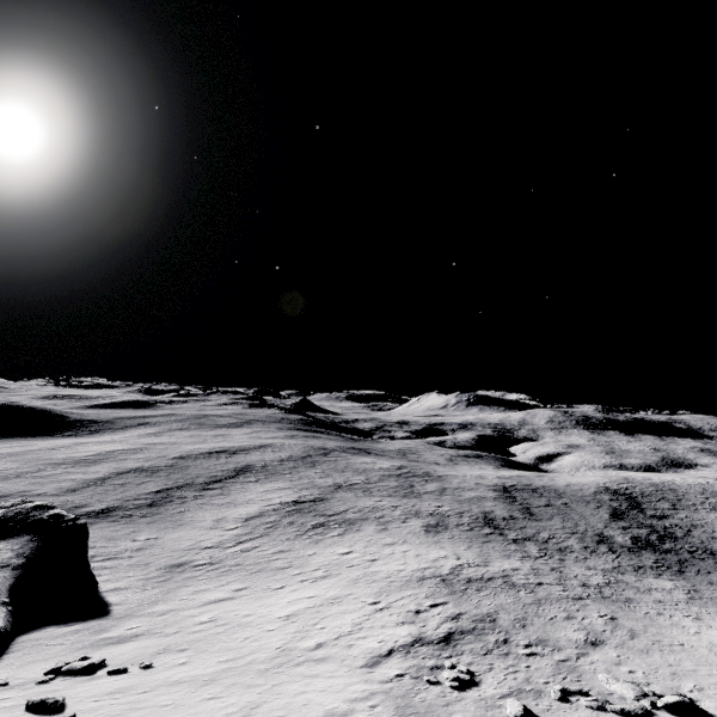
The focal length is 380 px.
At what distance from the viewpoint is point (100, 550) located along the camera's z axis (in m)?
37.0

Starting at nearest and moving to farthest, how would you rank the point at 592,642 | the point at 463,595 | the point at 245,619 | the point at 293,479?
the point at 592,642, the point at 245,619, the point at 463,595, the point at 293,479

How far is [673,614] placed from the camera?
23242mm

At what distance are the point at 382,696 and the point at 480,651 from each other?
20.1 ft

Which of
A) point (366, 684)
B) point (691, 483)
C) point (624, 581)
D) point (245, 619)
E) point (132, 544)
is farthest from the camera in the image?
point (691, 483)

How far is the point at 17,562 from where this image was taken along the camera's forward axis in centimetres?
2564

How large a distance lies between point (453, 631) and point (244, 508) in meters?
35.5

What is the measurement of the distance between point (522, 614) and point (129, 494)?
52.5 metres

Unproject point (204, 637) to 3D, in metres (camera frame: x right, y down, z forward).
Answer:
(-7.35, 13.52, 18.78)

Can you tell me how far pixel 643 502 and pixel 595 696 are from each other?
55.1m

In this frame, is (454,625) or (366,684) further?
(454,625)

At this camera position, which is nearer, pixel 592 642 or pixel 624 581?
pixel 592 642

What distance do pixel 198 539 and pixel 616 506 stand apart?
2145 inches

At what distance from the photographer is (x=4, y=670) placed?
16416 mm

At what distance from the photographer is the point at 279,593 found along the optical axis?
2471cm

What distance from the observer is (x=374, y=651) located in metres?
16.8

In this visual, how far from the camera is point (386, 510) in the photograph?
4659cm

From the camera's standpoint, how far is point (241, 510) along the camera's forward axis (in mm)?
47598

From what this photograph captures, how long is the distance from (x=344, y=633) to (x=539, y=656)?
8746 millimetres

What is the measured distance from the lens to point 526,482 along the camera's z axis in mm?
65503

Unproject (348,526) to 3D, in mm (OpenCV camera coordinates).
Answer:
(-1028, 18143, 41057)

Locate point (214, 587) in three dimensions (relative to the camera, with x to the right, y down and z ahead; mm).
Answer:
(-9912, 15990, 26951)

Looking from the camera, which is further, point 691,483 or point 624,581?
point 691,483
